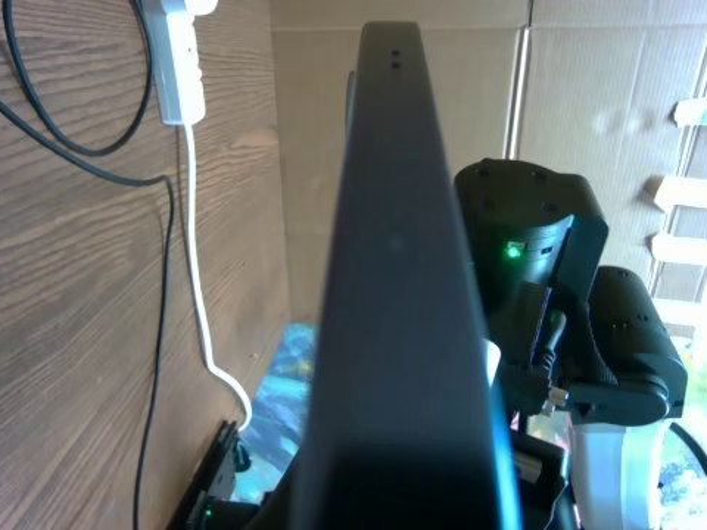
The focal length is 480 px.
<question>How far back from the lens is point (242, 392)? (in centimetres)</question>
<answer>Close to 73 centimetres.</answer>
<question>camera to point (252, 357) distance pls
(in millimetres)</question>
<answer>804 millimetres, roughly.</answer>
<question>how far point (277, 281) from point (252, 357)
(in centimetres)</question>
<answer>That's roughly 19 centimetres.</answer>
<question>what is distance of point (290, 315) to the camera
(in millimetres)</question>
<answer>I'd estimate 1074 millimetres.</answer>
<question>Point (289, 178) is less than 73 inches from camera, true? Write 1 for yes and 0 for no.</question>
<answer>1</answer>
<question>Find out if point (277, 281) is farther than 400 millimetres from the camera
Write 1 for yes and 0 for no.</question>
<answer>1</answer>
